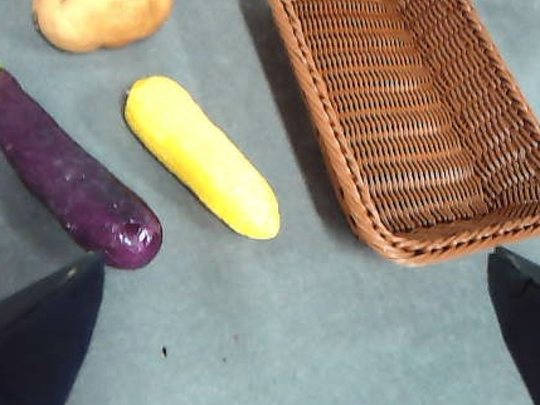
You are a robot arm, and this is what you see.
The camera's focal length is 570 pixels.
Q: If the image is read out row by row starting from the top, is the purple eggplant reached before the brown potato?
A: no
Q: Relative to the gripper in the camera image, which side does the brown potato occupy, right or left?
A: left
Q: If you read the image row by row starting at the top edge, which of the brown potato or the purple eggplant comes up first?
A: the brown potato
